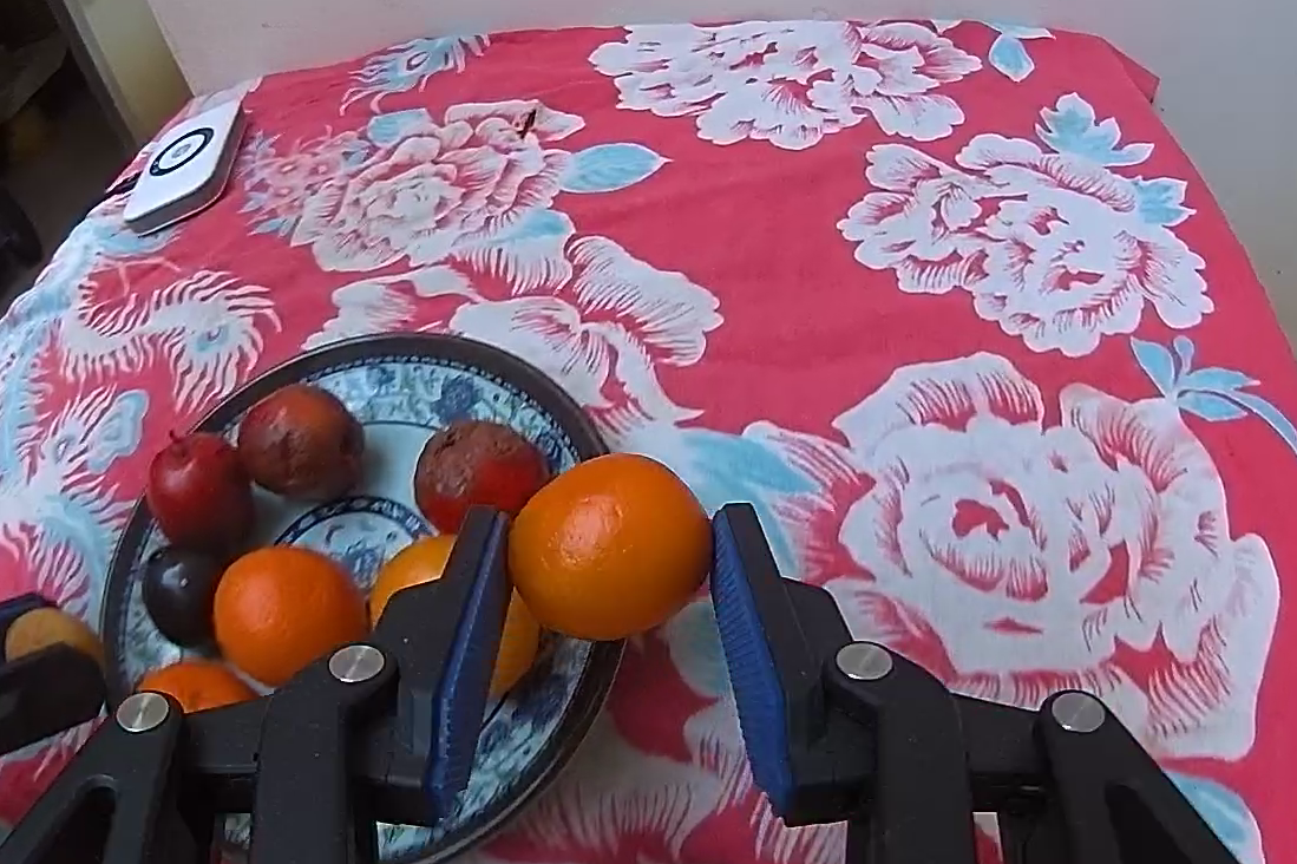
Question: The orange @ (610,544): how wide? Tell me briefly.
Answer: Roughly 3.3 centimeters.

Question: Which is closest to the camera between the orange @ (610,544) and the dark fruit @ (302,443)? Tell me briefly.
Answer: Looks like the orange.

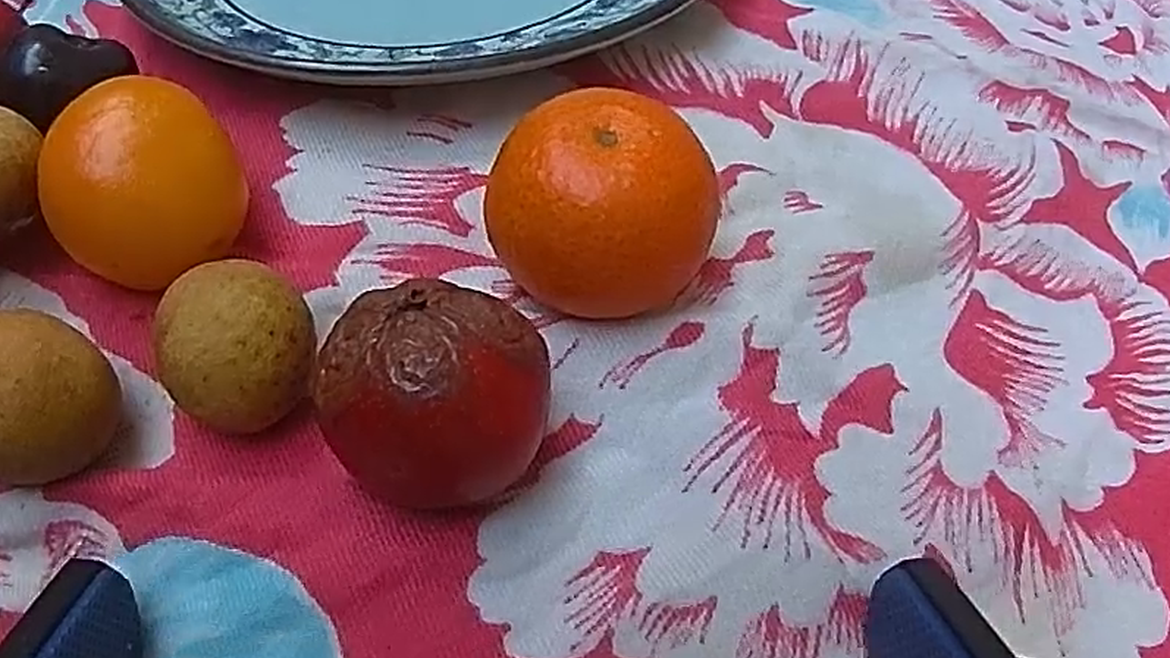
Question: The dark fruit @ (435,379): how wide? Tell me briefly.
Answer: Roughly 2.9 centimeters.

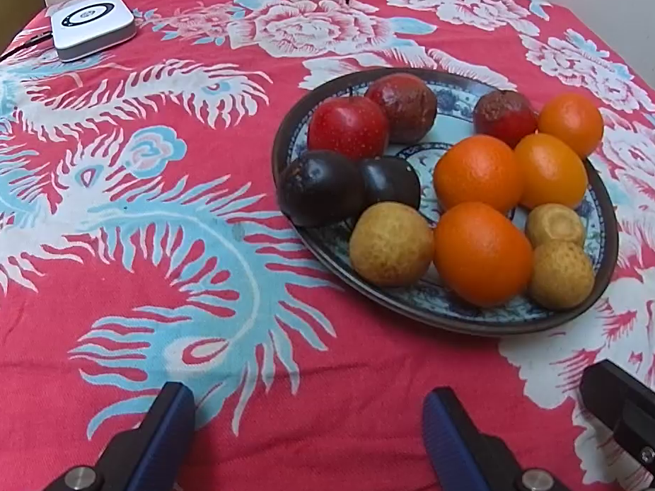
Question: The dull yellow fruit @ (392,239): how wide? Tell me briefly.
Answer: Roughly 2.5 centimeters.

